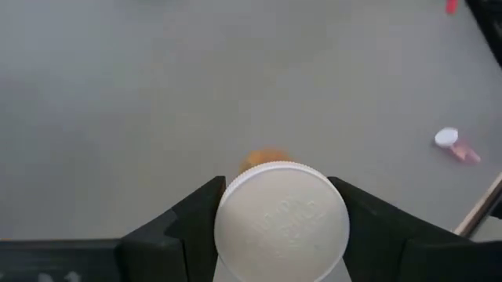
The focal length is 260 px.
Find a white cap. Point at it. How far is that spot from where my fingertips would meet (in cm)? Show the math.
Where the fingertips would meet: at (276, 187), depth ≈ 11.0 cm
White cap: at (281, 224), depth ≈ 8.0 cm
Forward = object depth - fingertip depth = 8.0 - 11.0 = -3.0 cm
Right of the fingertips ≈ -0.1 cm
Down from the fingertips ≈ 0.7 cm
Total distance = √(forward² + right² + down²) = √((-3.0)² + (-0.1)² + 0.7²) = 3.1 cm
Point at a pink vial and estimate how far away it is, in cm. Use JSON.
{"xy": [447, 139], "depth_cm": 35.8}
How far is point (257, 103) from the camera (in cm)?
28.9
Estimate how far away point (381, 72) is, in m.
0.34
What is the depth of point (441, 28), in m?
0.38
